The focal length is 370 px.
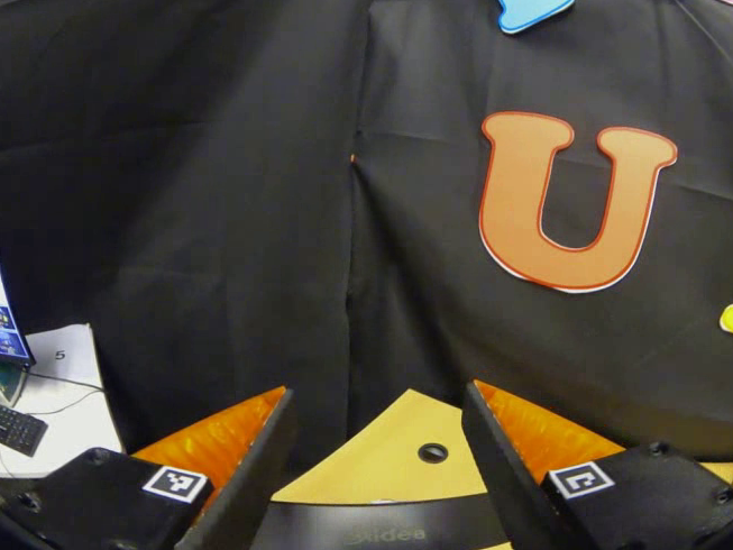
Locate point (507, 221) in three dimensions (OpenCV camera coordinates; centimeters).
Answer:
(22.1, -9.2, 52.1)

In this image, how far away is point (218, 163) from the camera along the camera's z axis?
24.10 inches

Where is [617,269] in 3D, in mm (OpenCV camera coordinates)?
(354, 1, 415)

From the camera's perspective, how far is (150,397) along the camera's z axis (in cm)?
81.7

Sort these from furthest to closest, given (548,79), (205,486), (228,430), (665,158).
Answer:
(548,79)
(665,158)
(228,430)
(205,486)

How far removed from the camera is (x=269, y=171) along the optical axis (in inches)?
25.06

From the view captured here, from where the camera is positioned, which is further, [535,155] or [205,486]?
[535,155]

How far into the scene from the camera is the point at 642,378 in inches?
15.94

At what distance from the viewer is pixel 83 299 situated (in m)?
0.679

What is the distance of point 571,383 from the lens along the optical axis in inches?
19.46

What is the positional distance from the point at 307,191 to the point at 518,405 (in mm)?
623

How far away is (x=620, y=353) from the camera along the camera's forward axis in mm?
428

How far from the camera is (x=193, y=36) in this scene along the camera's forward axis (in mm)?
446

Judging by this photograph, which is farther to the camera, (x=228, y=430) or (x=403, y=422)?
(x=403, y=422)

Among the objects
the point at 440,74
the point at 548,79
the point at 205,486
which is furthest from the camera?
the point at 440,74

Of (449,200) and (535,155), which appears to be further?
(449,200)

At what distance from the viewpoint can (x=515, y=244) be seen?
1.698 feet

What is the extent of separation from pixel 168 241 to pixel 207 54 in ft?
1.415

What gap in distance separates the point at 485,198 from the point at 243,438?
532mm

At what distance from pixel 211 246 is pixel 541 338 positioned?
64.4cm

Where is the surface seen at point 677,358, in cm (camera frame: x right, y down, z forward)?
(44.6, 15.6, 36.0)

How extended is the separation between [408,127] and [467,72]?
6.25 inches

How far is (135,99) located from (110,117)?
60 mm
